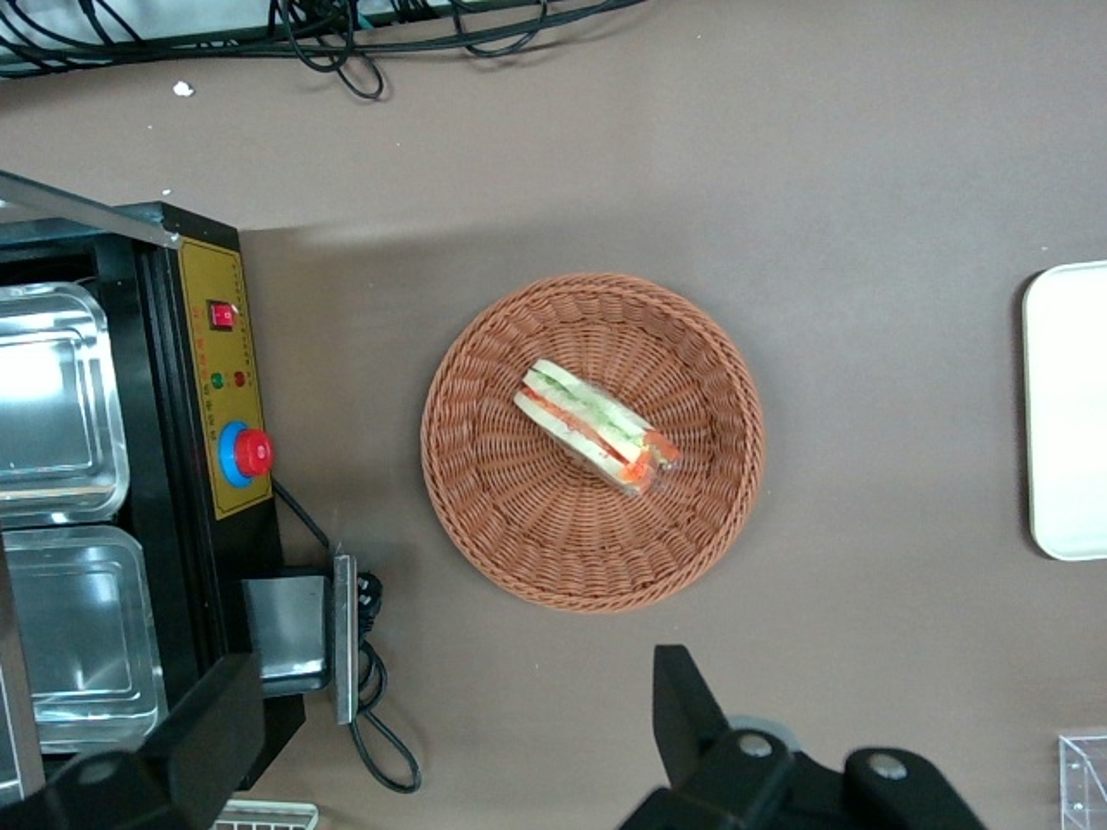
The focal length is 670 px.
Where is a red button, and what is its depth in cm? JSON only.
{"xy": [255, 453], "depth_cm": 57.1}
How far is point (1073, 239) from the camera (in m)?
0.582
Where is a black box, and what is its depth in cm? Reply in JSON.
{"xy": [175, 450], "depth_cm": 52.3}
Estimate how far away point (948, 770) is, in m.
0.640
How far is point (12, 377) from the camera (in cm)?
53.8
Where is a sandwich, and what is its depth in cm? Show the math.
Pixel: (597, 427)
Edges: (574, 451), (615, 398)
Size in pixels = √((615 − 574)² + (451 − 398)²) = 67 px
True size ≈ 5.3 cm
Depth = focal length × true size ÷ size in pixels = 670 × 5.3 ÷ 67 = 53.0 cm
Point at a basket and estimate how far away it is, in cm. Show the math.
Pixel: (493, 521)
Edges: (421, 442), (763, 442)
Size in pixels = 763 − 421 = 342 px
True size ≈ 29.3 cm
Depth = focal length × true size ÷ size in pixels = 670 × 29.3 ÷ 342 = 57.4 cm
